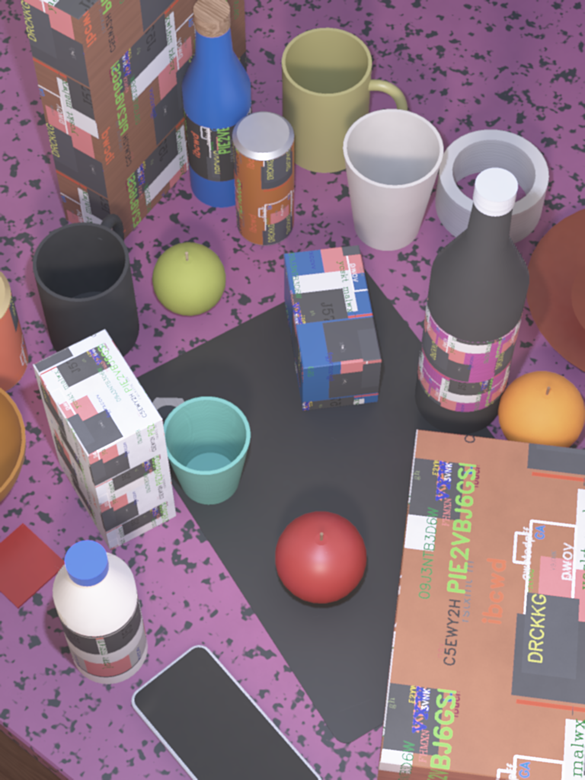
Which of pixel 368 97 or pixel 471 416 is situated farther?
pixel 368 97

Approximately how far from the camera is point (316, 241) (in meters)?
1.482

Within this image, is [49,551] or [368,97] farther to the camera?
[368,97]

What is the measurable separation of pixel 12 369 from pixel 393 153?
394mm

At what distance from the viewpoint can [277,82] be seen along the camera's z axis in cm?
157.8

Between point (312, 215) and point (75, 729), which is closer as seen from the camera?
point (75, 729)

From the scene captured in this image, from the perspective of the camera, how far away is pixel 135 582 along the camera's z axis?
1312 mm

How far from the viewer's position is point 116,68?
130.5 cm

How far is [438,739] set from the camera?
1.190 m

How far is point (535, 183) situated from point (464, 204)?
0.070 metres

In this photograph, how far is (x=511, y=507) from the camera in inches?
50.61

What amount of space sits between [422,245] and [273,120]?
0.637 feet

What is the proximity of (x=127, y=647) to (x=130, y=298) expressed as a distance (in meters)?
0.313

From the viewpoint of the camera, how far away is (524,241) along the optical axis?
1482 millimetres

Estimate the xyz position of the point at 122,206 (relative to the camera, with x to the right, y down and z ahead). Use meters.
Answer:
(-0.153, -0.165, 1.443)

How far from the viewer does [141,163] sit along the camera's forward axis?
1432mm

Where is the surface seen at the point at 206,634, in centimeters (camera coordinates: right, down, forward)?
(-6.9, 19.7, 128.9)
